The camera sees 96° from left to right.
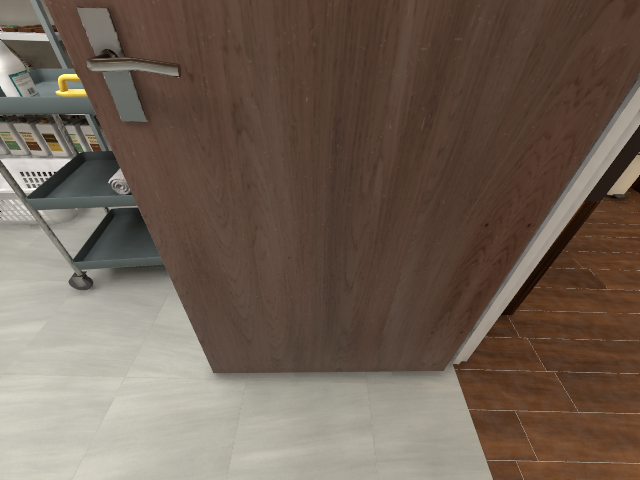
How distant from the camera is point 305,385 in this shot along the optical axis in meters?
1.063

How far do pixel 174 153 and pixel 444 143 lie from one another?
0.493 m

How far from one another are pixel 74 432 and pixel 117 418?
12.3cm

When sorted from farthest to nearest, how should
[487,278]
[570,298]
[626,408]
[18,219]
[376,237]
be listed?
[18,219] → [570,298] → [626,408] → [487,278] → [376,237]

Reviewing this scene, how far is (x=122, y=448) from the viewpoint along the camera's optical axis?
90.1cm

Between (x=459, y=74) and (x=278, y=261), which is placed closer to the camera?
(x=459, y=74)

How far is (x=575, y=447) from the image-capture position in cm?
93.9

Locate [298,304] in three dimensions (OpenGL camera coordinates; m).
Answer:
(-0.061, -0.184, -0.821)

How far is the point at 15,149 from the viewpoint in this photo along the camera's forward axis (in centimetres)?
207.3

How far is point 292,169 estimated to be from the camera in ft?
1.805

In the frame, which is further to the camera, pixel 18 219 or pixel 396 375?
pixel 18 219

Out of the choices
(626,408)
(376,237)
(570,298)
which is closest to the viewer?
(376,237)

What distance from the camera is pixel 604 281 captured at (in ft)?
4.956

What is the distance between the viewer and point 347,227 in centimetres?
64.5

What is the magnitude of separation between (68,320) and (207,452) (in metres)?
0.869

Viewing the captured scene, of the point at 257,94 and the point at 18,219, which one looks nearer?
the point at 257,94

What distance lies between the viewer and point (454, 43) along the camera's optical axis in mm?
426

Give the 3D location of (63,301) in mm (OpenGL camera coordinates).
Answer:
(-1173, -281, -1315)

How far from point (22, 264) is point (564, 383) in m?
2.531

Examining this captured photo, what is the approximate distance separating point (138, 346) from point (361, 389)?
2.949 feet

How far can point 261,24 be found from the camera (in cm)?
40.6

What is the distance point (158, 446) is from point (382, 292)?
2.814 ft

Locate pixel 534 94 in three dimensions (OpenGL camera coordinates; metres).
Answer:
(0.354, 0.240, -0.474)
